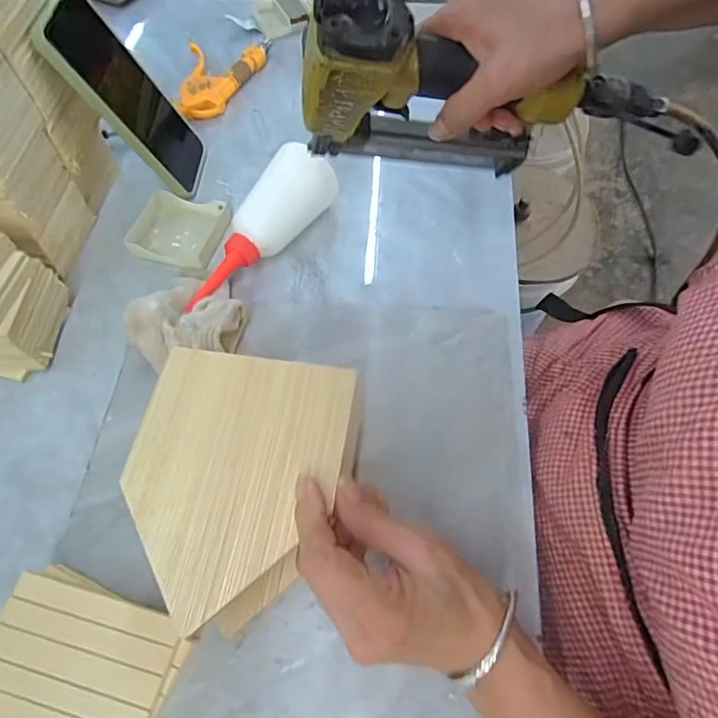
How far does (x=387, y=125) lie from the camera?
0.371m

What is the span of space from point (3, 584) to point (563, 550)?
1.225 feet

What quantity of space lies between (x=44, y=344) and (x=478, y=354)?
34.5 centimetres

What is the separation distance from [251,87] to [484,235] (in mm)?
331

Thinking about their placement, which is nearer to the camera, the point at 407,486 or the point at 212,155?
the point at 407,486

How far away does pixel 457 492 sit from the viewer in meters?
0.350

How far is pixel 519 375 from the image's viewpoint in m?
0.394

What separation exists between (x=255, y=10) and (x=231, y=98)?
0.561 ft

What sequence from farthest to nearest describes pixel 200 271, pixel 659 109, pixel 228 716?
pixel 200 271 → pixel 659 109 → pixel 228 716

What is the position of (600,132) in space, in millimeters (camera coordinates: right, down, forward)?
(714, -669, 1474)

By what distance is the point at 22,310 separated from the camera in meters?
0.377

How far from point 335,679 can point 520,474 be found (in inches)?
7.02

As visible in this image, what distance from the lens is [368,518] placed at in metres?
0.261

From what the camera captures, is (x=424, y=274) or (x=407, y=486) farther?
(x=424, y=274)

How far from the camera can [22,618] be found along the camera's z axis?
296 millimetres

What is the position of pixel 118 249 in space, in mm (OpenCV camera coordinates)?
(-225, -102, 466)

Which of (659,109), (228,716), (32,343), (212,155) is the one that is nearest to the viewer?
(228,716)

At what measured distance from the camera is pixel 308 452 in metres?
0.281

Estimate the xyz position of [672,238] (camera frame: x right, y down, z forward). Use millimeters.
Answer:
(832, -320, 1324)

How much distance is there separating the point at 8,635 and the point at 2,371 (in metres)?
0.204

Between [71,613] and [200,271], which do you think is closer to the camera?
[71,613]

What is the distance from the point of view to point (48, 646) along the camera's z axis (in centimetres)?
29.0

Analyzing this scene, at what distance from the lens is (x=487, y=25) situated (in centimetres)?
27.8
